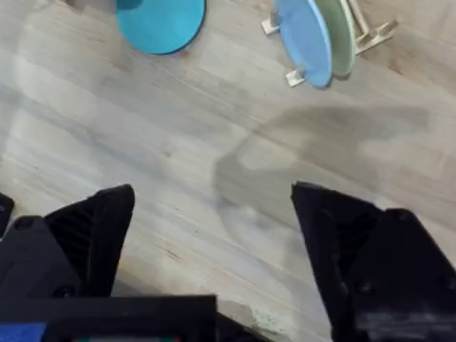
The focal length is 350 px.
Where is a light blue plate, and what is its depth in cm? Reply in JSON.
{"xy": [159, 23], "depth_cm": 43.8}
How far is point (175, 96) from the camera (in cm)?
45.2
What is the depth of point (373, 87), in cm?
41.2
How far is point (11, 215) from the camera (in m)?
0.52
